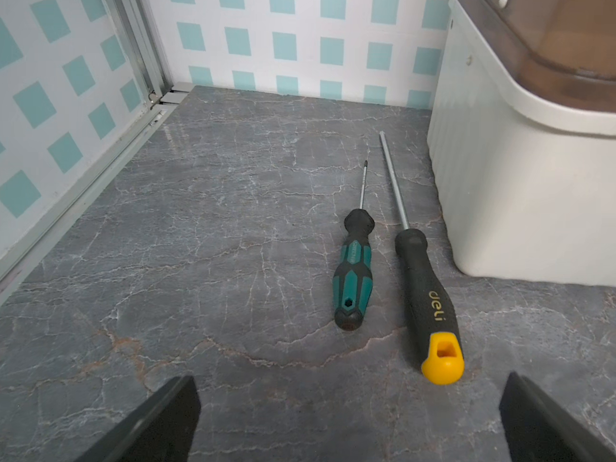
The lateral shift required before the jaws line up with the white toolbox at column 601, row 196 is 13.1 cm to the right.
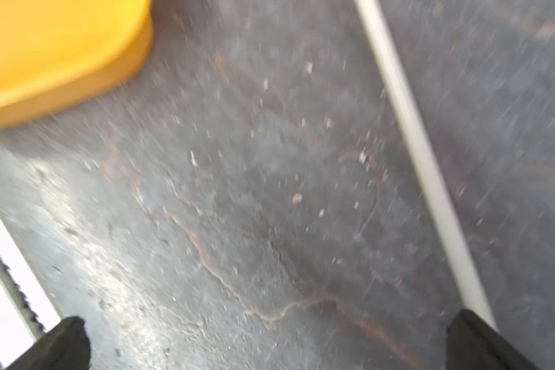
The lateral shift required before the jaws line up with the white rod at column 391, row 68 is 8.8 cm to the right.
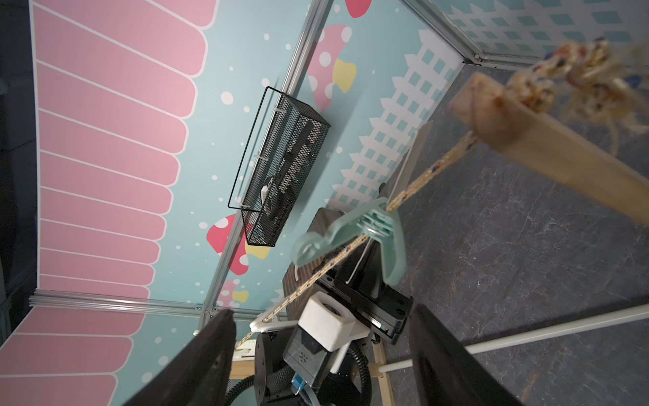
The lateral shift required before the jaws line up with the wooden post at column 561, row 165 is 7.6 cm to the right.
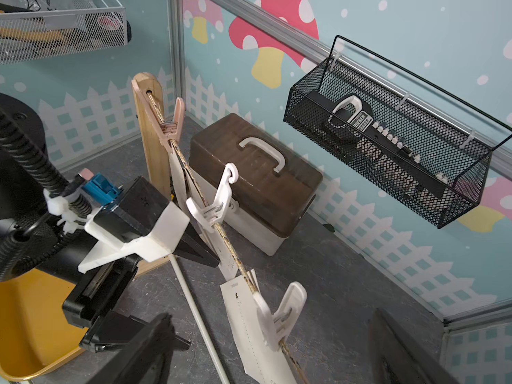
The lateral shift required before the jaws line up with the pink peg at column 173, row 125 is 9.6 cm to the left.
